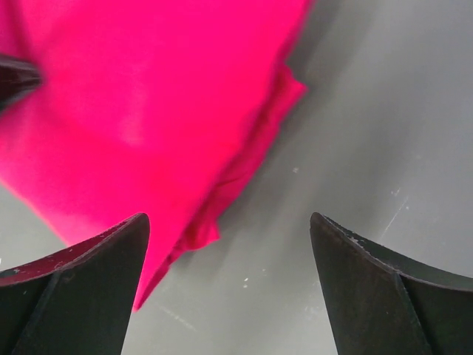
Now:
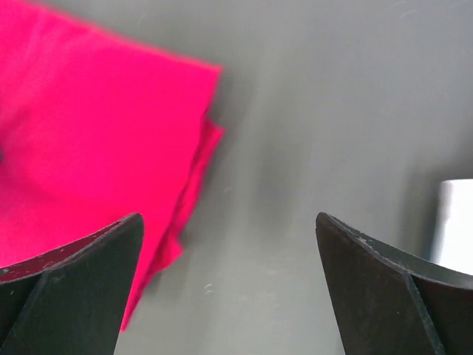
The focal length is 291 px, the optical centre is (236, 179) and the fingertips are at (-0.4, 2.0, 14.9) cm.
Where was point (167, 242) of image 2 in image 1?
[203, 219]
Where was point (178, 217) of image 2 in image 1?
[222, 193]
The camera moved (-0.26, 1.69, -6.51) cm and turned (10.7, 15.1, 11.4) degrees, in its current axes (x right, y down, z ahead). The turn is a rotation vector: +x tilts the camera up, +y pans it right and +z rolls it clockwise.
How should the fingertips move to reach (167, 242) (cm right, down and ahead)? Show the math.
In image 1: (203, 219)
Lens distortion: small
With the camera's turn undone = (203, 219) rotated by (-10.7, -15.1, -11.4) degrees = (133, 296)
Disparity in y = 296 - 242 = 54 px
Pixels from centre = 296 - 179 = 117 px
Depth = (focal length * move down - pixels from centre * move ahead) / disparity = (291 * 1.69 - 117 * (-6.51)) / 54 = (491.79 - (-761.67)) / 54 = 1253.46 / 54 = 23.2 cm
Right of the camera = (x - centre x) * depth / focal length = (167 - 236) * 23.2 / 291 = -5.5 cm
Down from the camera = (y - centre y) * depth / focal length = (242 - 179) * 23.2 / 291 = 5.0 cm
Offset = (right, down, depth) - fingertips = (-5.5, 5.0, 23.2) - (-0.4, 2.0, 14.9) = (-5.1, 3.0, 8.3) cm
Between the fingers? no
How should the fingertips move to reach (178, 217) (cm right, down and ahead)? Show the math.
In image 1: (222, 193)
Lens distortion: small
With the camera's turn undone = (222, 193) rotated by (-10.7, -15.1, -11.4) degrees = (150, 261)
Disparity in y = 261 - 217 = 44 px
Pixels from centre = 261 - 179 = 82 px
Depth = (focal length * move down - pixels from centre * move ahead) / disparity = (291 * 1.69 - 82 * (-6.51)) / 44 = (491.79 - (-533.82)) / 44 = 1025.61 / 44 = 23.3 cm
Right of the camera = (x - centre x) * depth / focal length = (178 - 236) * 23.3 / 291 = -4.6 cm
Down from the camera = (y - centre y) * depth / focal length = (217 - 179) * 23.3 / 291 = 3.0 cm
Offset = (right, down, depth) - fingertips = (-4.6, 3.0, 23.3) - (-0.4, 2.0, 14.9) = (-4.2, 1.0, 8.4) cm
Between the fingers? no
